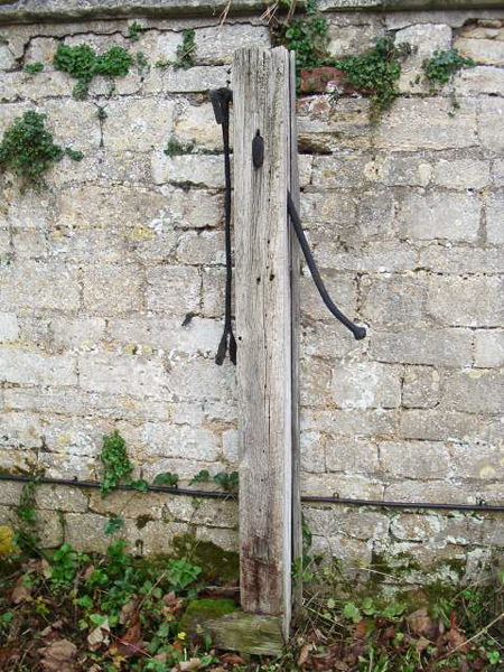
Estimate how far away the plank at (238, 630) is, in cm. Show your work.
Edge pixels: (185, 612), (284, 645)
True size ≈ 34.2 cm
Size in pixels = √((284 − 185)² + (645 − 612)²) = 104 px
Focal length ≈ 800 px
Distance from the camera = focal length × true size / size in pixels = 800 × 34.2 / 104 = 263.1 cm
